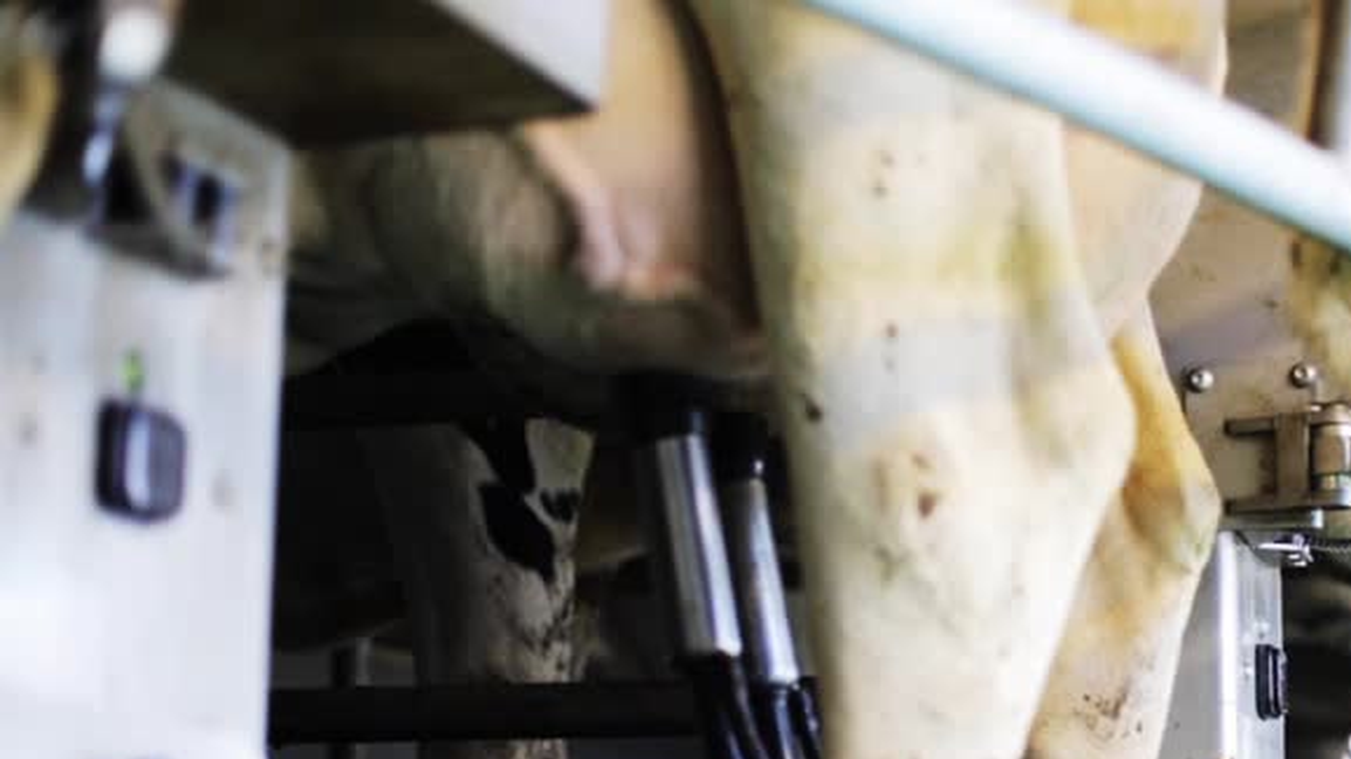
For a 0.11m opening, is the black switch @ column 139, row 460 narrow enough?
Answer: yes
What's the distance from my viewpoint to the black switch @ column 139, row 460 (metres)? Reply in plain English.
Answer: The camera is 1.81m from the black switch @ column 139, row 460.
